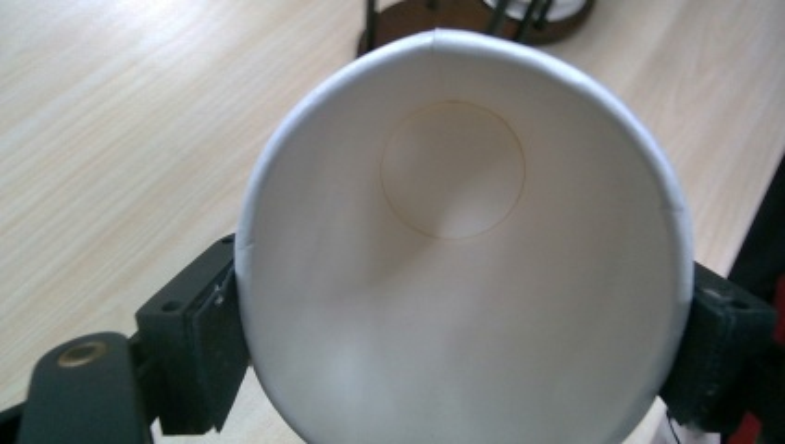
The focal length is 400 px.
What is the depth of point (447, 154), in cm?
11.8
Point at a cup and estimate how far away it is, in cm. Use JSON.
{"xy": [463, 250], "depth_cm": 12.7}
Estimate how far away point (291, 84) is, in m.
0.253
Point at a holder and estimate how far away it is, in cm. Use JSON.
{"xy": [463, 19], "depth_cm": 26.8}
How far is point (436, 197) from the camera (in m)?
0.127
